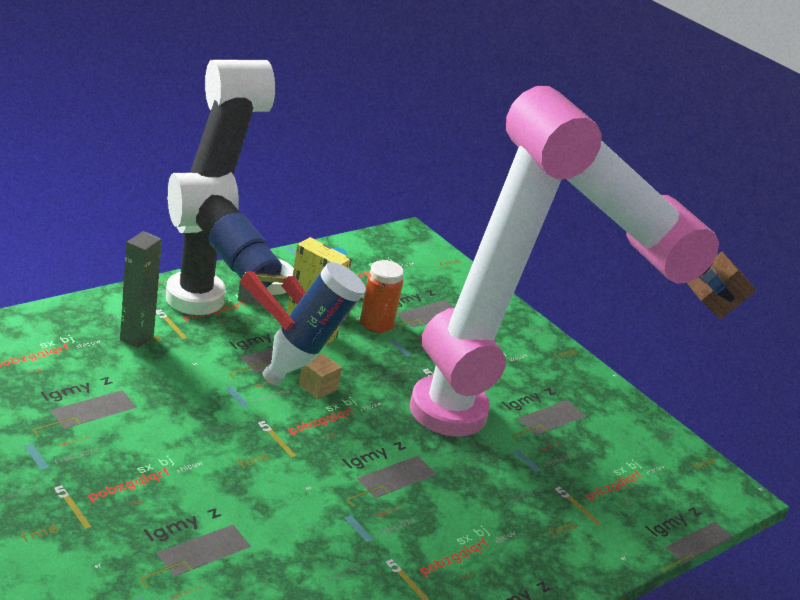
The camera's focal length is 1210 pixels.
The box at (x=140, y=289) is further than the bottle at (x=314, y=320) by how much? [meters]

Around 0.3m, I think.

how far away is the block at (x=730, y=281) from the camera in this shot
[meters]

About 2.1m.

Of point (x=389, y=231) and point (x=455, y=409), which lies nearer to the camera?

point (x=455, y=409)

Verify: point (x=213, y=265) has smaller depth from the camera than point (x=337, y=523).

Nope

please estimate depth for point (x=562, y=353)
[meters]

Close to 2.3m.

